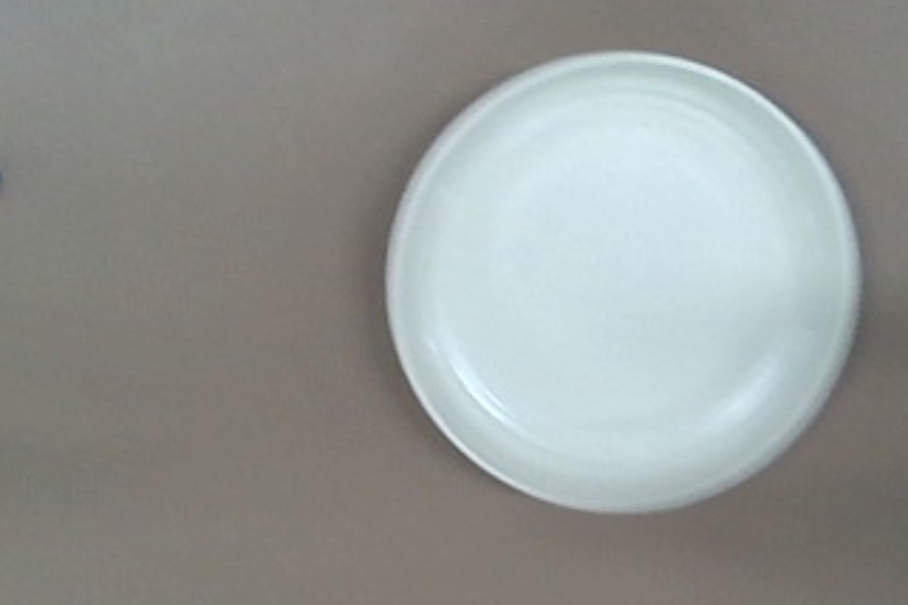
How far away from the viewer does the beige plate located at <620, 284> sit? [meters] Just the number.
0.486
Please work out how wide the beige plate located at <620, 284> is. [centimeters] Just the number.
20.3
